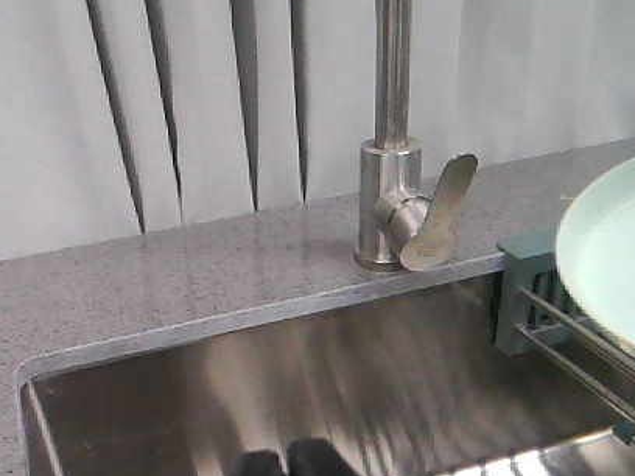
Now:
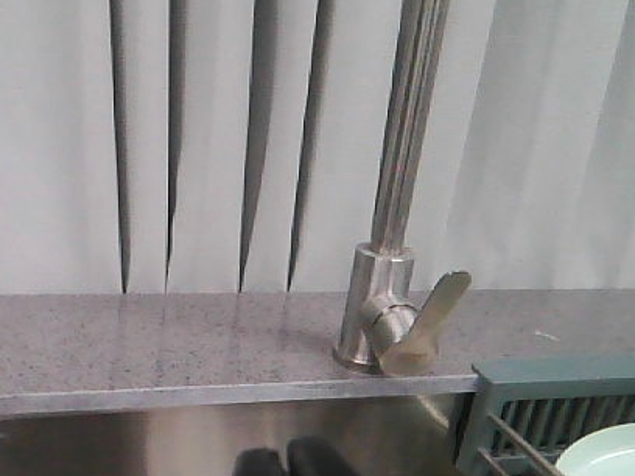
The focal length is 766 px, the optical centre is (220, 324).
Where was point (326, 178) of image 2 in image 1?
[323, 79]
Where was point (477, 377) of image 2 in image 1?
[502, 255]
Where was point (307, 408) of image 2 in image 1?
[336, 316]
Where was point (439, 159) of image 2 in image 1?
[437, 36]
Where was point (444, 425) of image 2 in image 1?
[478, 306]
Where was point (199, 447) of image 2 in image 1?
[239, 371]
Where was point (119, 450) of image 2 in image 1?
[163, 387]
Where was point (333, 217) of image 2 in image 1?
[337, 117]
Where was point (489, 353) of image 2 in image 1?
[514, 228]
